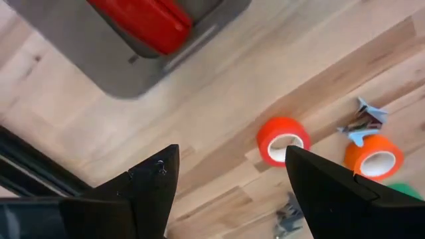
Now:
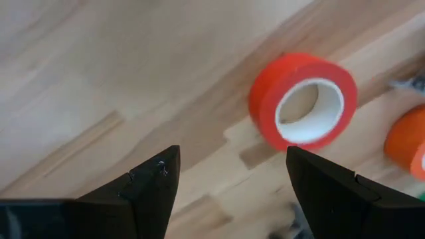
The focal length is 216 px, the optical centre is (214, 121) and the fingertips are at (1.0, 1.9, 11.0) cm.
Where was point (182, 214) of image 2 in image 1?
[223, 196]
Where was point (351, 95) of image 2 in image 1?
[307, 141]
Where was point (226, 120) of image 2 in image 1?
[245, 149]
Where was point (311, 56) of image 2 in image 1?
[287, 120]
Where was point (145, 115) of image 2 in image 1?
[205, 147]
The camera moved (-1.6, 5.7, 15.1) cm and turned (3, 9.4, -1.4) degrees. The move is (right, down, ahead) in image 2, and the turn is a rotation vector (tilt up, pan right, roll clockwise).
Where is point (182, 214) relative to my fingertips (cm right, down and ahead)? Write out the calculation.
In image 1: (223, 196)
Lens distortion: small
Without the rotation = (223, 196) rotated by (-3, -9.4, 1.4) degrees = (185, 209)
Parallax in y = 209 - 214 = -5 px, too small to triangulate
Estimated depth ≈ 20.2 cm
Right of the camera = (x - centre x) * depth / focal length = (182 - 214) * 20.2 / 216 = -3.0 cm
Down from the camera = (y - centre y) * depth / focal length = (214 - 121) * 20.2 / 216 = 8.7 cm
Offset = (right, down, depth) - fingertips = (-3.0, 8.7, 20.2) - (1.0, 1.9, 11.0) = (-4.0, 6.8, 9.2) cm
Between the fingers? no
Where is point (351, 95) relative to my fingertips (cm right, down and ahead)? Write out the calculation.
In image 1: (307, 141)
Lens distortion: small
Without the rotation = (307, 141) rotated by (-3, -9.4, 1.4) degrees = (267, 153)
Parallax in x = 267 - 351 = -84 px
Pixels from centre = 267 - 214 = 53 px
Depth = (focal length * move right - pixels from centre * move ahead) / parallax = (216 * (-1.6) - 53 * 15.1) / (-84) = (-345.6 - 800.3) / (-84) = -1145.9 / (-84) = 13.6 cm
Right of the camera = (x - centre x) * depth / focal length = (351 - 214) * 13.6 / 216 = 8.6 cm
Down from the camera = (y - centre y) * depth / focal length = (95 - 121) * 13.6 / 216 = -1.6 cm
Offset = (right, down, depth) - fingertips = (8.6, -1.6, 13.6) - (1.0, 1.9, 11.0) = (7.6, -3.5, 2.6) cm
Between the fingers? no
